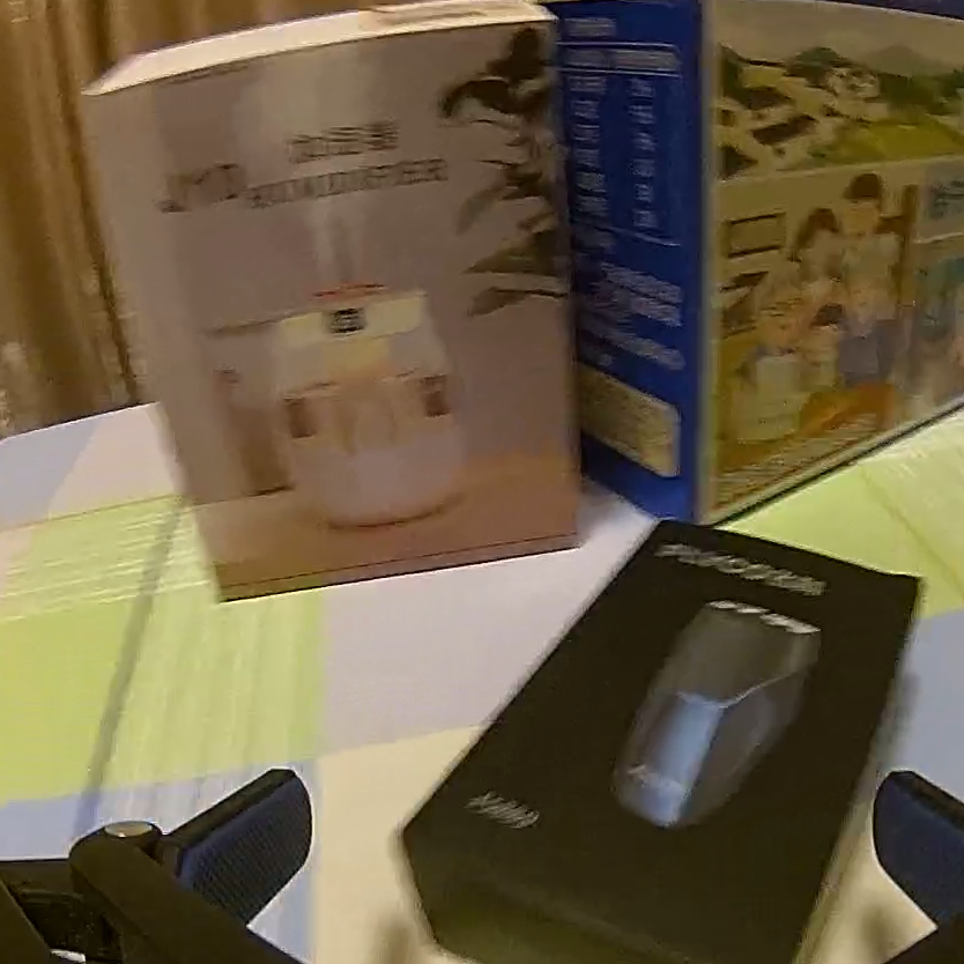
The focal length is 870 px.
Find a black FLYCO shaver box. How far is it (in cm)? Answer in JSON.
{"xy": [632, 840], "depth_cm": 15.9}
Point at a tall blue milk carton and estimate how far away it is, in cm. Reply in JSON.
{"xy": [800, 53], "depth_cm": 23.2}
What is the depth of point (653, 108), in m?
0.23
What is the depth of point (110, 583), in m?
0.30
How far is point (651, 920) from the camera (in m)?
0.14
